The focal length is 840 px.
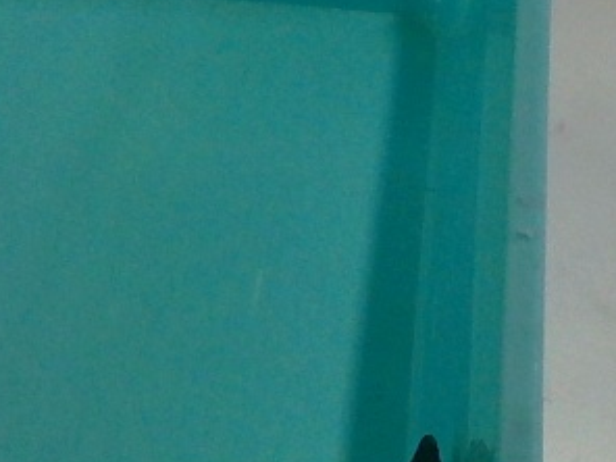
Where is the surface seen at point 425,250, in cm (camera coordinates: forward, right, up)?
(19.1, 2.7, -0.5)

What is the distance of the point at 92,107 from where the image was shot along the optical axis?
0.21m

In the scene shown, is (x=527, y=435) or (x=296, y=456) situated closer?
(x=527, y=435)

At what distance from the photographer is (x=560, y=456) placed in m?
0.20

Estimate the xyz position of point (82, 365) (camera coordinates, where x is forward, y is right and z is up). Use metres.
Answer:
(0.188, -0.049, -0.030)

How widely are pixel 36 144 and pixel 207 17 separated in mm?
54

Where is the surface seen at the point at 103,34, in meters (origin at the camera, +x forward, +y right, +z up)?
(0.224, -0.052, 0.050)

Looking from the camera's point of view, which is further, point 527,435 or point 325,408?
point 325,408

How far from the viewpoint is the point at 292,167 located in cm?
20.7

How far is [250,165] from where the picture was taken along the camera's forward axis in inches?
8.18

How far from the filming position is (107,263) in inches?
7.81

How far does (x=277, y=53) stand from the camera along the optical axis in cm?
22.0

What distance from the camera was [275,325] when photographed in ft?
0.62

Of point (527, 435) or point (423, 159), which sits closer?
point (527, 435)

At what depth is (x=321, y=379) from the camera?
0.18 metres

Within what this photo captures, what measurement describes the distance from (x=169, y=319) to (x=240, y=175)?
39 mm

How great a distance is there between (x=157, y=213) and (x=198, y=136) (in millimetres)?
23

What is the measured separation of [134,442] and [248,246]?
0.05m

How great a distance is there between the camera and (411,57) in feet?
0.71

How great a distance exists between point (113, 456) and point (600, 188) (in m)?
0.14
